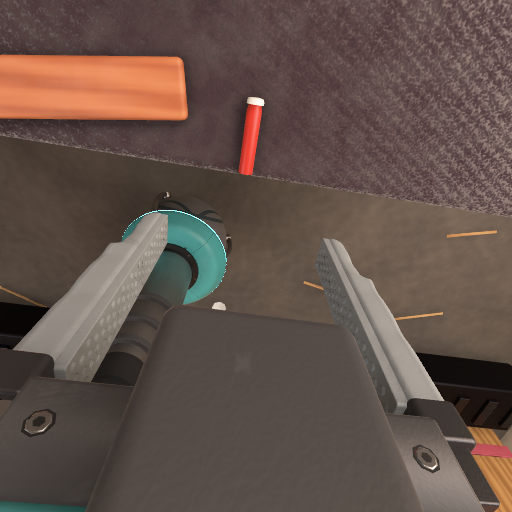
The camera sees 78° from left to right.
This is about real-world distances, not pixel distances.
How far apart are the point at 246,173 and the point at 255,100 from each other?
0.103m

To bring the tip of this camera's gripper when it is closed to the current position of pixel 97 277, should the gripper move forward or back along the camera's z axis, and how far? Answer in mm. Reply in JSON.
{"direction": "back", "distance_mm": 64}

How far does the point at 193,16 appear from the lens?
41.5 centimetres

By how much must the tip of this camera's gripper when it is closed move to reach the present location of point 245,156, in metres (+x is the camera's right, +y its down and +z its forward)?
(-0.010, -0.143, 0.311)

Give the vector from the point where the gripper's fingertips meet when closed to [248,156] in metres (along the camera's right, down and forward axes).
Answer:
(-0.005, -0.143, 0.310)

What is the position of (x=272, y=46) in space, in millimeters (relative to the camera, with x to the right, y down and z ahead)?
(23, -287, 431)

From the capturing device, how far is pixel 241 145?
19.39 inches

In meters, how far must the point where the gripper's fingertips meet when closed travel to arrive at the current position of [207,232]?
0.869

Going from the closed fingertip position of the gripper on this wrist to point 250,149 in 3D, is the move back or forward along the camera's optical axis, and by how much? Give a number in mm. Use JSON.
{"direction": "forward", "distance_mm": 306}

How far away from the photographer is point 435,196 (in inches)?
20.96

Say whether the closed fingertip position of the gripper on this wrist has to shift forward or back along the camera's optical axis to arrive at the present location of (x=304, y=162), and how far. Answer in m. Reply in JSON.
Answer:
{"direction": "forward", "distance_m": 0.337}

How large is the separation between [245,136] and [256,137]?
0.017 meters

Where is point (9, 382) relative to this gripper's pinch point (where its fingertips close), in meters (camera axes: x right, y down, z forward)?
(-0.044, 0.034, -0.104)

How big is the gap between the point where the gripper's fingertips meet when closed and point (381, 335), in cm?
8.8

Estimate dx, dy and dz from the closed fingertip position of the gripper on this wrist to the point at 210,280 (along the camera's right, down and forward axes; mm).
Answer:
(-148, 92, 899)

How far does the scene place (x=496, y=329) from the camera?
5.546ft

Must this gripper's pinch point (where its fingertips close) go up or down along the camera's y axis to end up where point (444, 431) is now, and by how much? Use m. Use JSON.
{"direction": "down", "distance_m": 0.049}

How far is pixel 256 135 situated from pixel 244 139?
19 millimetres

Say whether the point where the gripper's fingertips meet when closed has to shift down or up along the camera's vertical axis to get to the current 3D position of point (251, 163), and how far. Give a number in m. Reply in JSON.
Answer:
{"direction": "up", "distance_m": 0.135}

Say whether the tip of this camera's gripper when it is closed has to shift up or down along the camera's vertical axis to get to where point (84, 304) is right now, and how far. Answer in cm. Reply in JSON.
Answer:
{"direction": "down", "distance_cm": 2.2}
